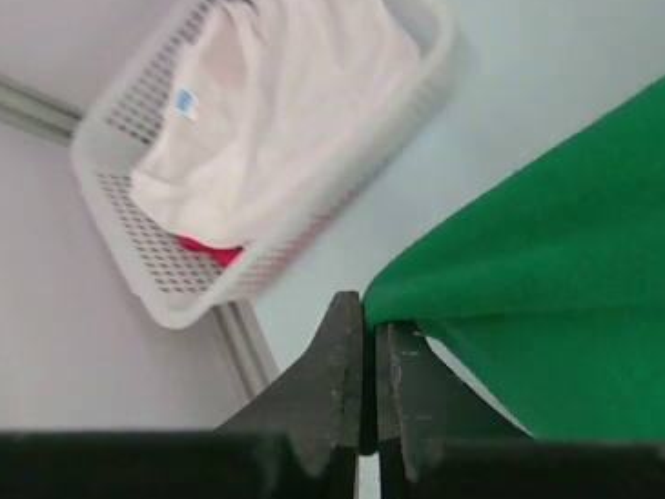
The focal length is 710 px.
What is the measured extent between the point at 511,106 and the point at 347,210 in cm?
16.9

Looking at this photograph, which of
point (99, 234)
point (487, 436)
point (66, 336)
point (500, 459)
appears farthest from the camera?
point (99, 234)

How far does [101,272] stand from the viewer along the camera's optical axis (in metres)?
0.664

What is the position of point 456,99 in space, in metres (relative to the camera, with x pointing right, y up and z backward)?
(0.106, 0.130, -0.607)

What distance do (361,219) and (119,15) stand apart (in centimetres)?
29.7

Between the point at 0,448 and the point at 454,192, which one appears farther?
the point at 454,192

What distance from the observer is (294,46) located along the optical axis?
0.620 meters

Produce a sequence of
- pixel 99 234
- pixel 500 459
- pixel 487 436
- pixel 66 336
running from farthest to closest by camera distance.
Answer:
pixel 99 234, pixel 66 336, pixel 487 436, pixel 500 459

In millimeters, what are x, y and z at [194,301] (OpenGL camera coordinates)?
(-116, -42, -622)

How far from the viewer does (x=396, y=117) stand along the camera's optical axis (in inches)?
22.85

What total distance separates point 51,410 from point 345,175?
0.906ft

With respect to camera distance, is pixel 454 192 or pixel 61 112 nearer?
pixel 454 192

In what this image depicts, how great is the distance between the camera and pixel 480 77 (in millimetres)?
599

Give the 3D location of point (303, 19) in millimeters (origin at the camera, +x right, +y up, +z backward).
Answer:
(-25, 199, -613)

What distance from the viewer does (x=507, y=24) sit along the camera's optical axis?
59.4 cm

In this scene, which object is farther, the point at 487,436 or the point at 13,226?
the point at 13,226

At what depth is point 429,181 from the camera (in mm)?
608

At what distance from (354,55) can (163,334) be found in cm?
30.5

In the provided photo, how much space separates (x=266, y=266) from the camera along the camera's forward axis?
2.054 feet

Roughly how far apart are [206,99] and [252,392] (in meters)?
0.274

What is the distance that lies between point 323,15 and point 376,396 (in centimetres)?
55.5

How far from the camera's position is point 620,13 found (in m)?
0.546

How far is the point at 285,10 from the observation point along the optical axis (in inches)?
24.54
